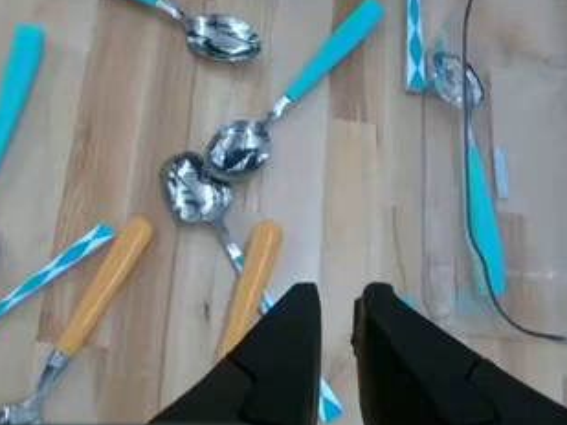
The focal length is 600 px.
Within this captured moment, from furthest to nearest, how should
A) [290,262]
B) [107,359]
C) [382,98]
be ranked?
[382,98]
[290,262]
[107,359]

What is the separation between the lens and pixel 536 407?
0.206ft

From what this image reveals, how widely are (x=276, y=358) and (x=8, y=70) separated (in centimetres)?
39.0

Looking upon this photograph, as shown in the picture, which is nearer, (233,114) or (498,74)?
(233,114)

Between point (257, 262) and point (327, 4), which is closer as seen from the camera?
point (257, 262)

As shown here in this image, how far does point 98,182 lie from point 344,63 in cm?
20.2

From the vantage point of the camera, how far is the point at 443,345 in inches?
3.12

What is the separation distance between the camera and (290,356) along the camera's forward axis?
0.246 ft

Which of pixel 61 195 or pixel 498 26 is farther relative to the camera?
pixel 498 26

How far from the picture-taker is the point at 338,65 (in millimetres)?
453

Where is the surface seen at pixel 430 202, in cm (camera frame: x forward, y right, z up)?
(43.4, 10.7, 0.7)

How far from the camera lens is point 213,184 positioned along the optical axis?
39.8 centimetres

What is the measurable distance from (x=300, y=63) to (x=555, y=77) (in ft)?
0.699

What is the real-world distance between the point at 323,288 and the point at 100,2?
26.2 cm

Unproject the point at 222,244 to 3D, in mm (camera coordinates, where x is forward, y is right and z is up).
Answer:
(398, -40, -21)

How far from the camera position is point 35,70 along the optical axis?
0.404m

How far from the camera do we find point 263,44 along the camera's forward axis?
446 millimetres

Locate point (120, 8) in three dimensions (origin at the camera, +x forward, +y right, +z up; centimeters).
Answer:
(43.3, -12.0, 15.0)

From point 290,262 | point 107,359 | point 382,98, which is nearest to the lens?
point 107,359

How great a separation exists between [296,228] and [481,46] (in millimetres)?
221

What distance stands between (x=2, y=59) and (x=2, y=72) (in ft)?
0.033

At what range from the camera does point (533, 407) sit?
63mm

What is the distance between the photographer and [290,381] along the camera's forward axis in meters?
0.069
